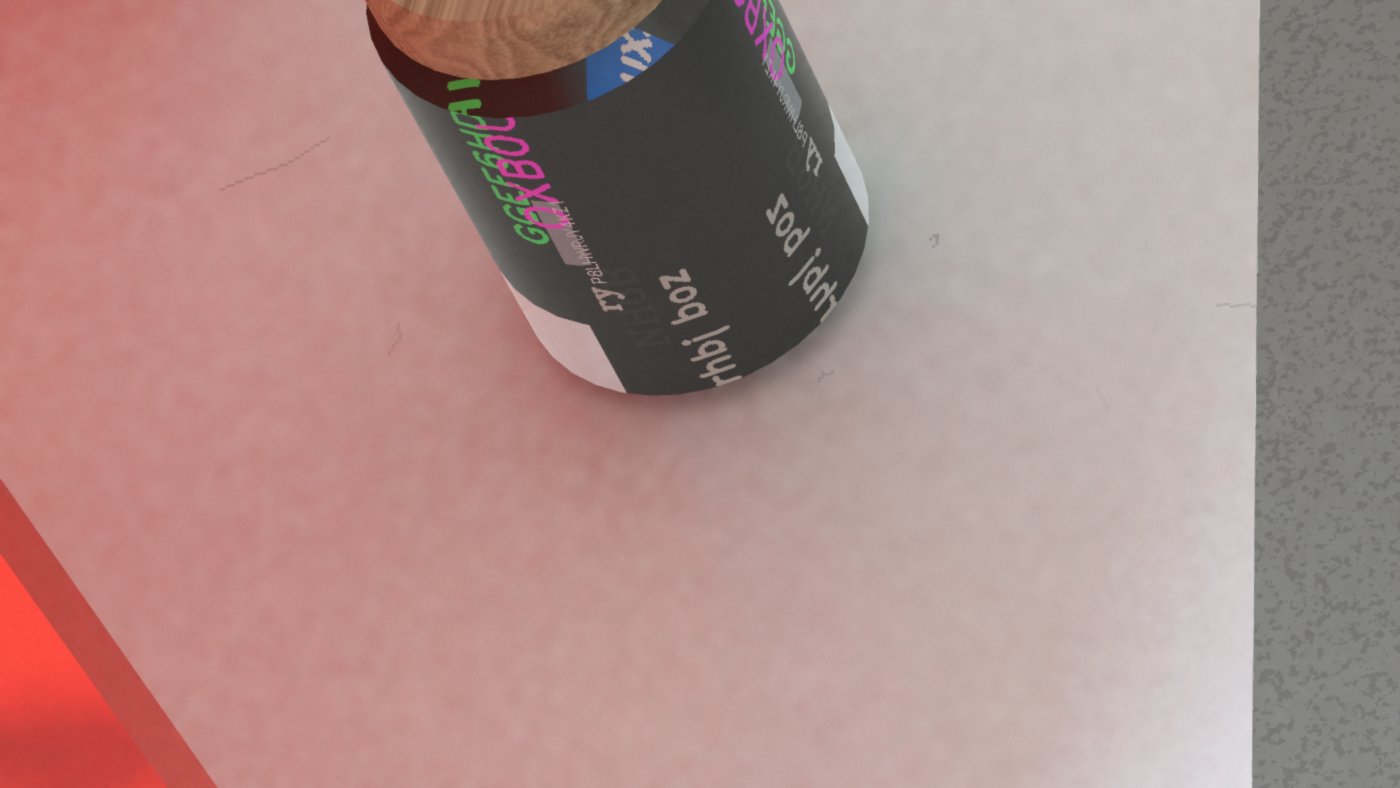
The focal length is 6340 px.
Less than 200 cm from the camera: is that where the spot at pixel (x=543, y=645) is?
yes

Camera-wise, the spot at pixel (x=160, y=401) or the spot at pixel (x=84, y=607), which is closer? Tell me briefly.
The spot at pixel (x=84, y=607) is closer to the camera.

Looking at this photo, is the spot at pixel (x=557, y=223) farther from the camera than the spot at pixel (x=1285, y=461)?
no

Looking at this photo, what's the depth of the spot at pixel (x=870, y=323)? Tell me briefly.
Approximately 109.1 cm.

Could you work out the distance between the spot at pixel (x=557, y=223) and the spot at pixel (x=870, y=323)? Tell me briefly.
6.9 cm or so.

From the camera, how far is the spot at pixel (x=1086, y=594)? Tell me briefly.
Somewhere near 104.5 cm.

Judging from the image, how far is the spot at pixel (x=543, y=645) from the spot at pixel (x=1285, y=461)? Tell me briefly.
About 74.6 cm, straight-line.

